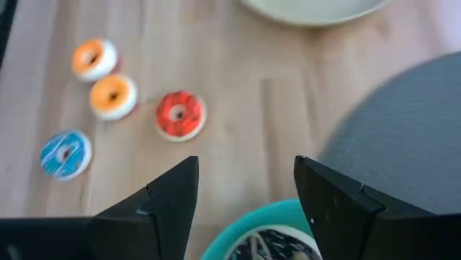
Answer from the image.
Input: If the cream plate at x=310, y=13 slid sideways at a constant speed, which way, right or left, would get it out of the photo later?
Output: left
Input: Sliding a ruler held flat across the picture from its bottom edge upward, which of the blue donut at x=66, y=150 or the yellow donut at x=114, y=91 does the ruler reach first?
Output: the blue donut
